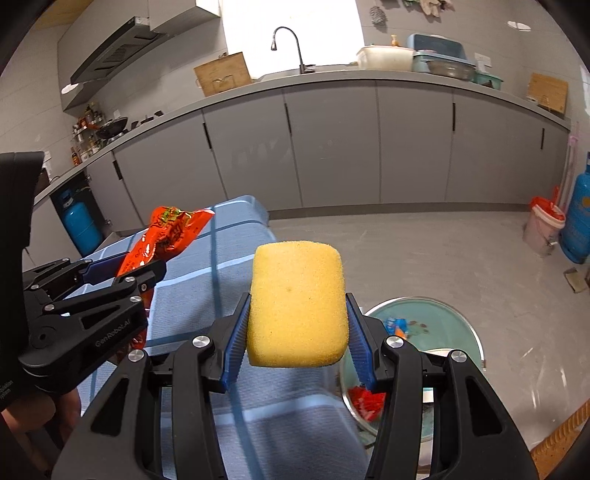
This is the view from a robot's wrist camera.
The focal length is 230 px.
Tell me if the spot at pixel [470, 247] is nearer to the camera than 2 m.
Yes
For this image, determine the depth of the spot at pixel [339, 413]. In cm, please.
15.4 cm, roughly.
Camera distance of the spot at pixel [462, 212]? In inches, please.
The depth is 43.6 in.
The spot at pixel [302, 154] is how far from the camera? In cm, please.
It's about 105.8 cm away.
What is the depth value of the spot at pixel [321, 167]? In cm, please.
Estimated at 108.9 cm.
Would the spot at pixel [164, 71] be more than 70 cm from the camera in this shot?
Yes
